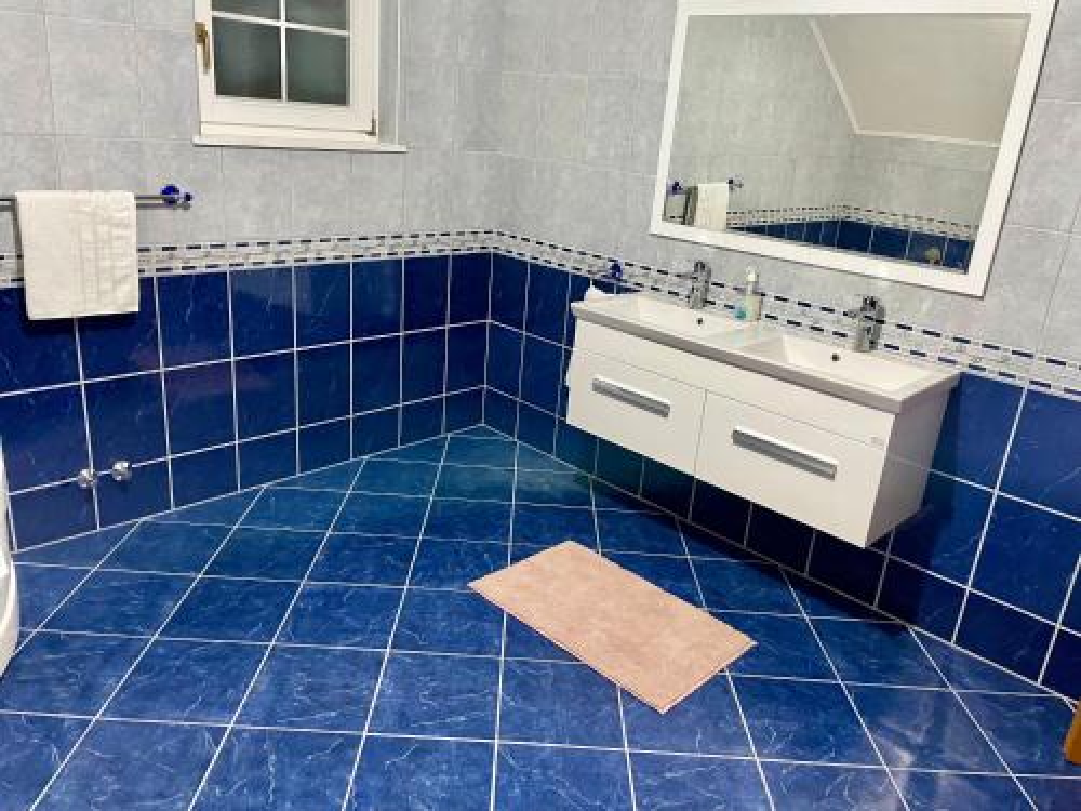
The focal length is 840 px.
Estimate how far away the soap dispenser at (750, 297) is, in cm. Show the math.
Edges: (754, 267), (750, 321)
True span ≈ 17.1 cm
Span in the image = √((754 − 750)² + (321 − 267)²) = 54 px
Depth = focal length × true span / span in the image = 840 × 17.1 / 54 = 266.0 cm
